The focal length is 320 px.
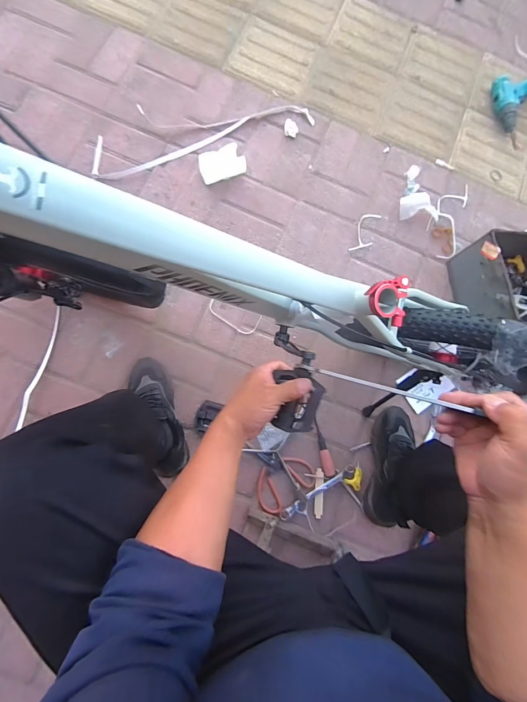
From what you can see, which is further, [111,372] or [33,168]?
[111,372]

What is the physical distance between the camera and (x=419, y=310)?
19.49 inches

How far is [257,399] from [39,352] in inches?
25.17

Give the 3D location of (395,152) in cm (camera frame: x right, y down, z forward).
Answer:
(39.6, -59.6, 97.5)

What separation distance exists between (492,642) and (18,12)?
1.635 meters

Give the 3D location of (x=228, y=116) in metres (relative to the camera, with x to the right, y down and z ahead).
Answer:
(-0.102, -0.686, 0.950)

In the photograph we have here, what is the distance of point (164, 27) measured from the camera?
0.973 metres

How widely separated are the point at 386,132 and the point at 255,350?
777mm

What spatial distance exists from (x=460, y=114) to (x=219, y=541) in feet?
4.418

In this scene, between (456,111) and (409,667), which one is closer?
(409,667)

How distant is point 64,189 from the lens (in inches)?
9.43

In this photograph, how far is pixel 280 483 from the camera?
0.797 m

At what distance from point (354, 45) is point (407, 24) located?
208 millimetres

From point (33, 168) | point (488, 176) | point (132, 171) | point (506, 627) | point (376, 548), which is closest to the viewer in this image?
point (33, 168)

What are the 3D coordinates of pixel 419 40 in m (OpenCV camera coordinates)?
(0.514, -1.020, 1.068)

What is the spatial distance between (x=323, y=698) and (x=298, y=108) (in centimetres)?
123.2

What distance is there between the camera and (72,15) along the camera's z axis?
92.2cm

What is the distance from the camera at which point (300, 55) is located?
1006 millimetres

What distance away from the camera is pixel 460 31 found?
109.2cm

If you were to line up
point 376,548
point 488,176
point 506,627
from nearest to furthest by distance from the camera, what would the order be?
point 506,627, point 376,548, point 488,176

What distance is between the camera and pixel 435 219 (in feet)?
3.113

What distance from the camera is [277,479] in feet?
2.621
